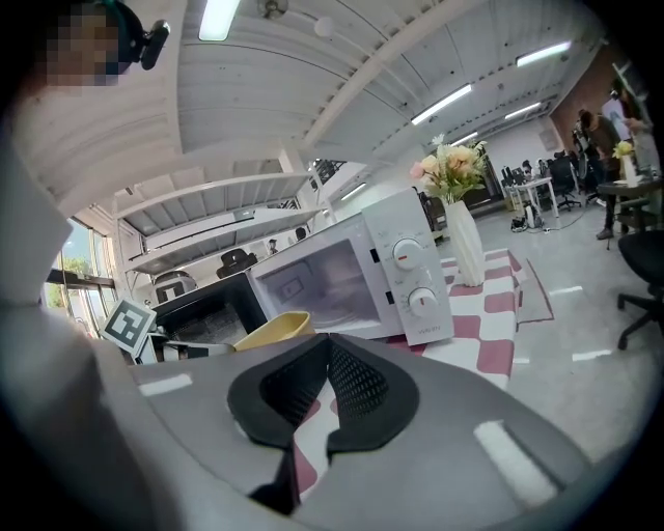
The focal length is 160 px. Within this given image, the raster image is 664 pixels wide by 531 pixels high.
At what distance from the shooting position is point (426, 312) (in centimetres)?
19.8

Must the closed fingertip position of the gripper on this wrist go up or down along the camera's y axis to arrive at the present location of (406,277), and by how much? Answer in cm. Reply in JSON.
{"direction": "up", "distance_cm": 2.9}

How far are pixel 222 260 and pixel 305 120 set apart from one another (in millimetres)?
2318

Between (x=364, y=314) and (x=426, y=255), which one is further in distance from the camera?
(x=364, y=314)

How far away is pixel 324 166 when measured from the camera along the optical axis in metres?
4.67

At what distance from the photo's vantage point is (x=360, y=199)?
4850 millimetres

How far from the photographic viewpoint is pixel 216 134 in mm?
1396

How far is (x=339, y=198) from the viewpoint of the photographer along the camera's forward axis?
5175mm

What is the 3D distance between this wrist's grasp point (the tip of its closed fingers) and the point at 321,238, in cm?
20.1

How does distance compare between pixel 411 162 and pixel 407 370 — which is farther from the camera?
pixel 411 162

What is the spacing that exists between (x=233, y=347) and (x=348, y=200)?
5400mm

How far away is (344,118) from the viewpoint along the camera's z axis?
2086mm

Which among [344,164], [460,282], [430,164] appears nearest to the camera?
[430,164]

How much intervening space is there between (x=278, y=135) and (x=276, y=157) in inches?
13.91

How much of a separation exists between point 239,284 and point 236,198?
5.003ft

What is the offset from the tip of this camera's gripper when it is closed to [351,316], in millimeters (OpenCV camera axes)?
(53, 82, 254)

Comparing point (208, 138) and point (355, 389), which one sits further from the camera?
point (208, 138)

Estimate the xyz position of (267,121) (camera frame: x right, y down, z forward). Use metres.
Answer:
(-0.888, -1.900, 1.637)

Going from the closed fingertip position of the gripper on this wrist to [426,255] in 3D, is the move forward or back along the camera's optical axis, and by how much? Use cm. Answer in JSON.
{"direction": "forward", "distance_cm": 8.4}

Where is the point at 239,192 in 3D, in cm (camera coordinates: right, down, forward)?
(-92.9, -68.2, 136.3)

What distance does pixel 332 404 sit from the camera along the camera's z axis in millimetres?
190

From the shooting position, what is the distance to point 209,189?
1053 millimetres

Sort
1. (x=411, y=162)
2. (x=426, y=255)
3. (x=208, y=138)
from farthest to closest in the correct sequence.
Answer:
(x=411, y=162), (x=208, y=138), (x=426, y=255)

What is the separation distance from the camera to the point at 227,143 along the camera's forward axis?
1574mm

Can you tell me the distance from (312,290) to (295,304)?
4.14 inches

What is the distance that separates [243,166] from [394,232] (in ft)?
11.56

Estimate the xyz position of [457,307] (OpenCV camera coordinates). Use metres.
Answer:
(0.269, 0.101, 0.278)
